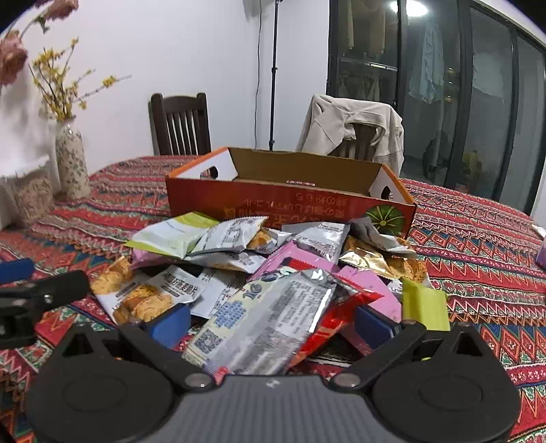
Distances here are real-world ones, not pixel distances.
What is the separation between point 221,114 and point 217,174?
107.5 cm

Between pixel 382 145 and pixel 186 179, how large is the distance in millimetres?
1147

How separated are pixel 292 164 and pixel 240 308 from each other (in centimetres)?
40.3

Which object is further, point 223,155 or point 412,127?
point 412,127

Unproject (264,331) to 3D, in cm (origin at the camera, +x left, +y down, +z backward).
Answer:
(0.5, 4.9, -14.0)

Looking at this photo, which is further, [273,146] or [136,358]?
[273,146]

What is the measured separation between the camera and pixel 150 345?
0.070m

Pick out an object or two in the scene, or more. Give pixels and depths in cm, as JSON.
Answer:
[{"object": "snack packets", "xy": [259, 259], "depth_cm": 24.9}, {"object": "beige jacket", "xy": [351, 126], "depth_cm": 116.5}, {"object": "open orange cardboard box", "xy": [290, 201], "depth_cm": 30.3}, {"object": "silver-and-red packet", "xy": [273, 320], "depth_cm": 14.4}]

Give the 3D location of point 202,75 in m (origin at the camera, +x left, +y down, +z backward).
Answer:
(0.358, -0.855, -1.030)

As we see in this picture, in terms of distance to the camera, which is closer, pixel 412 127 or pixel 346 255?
pixel 346 255

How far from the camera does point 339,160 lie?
18.58 inches

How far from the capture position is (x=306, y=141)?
4.057 feet

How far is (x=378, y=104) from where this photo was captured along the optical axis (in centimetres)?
108.6

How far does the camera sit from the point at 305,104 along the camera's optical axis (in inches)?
65.63

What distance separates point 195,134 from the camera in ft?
3.546

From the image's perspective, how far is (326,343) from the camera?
0.624ft

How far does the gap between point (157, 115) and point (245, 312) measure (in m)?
0.924

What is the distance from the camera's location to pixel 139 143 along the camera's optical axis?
777 millimetres
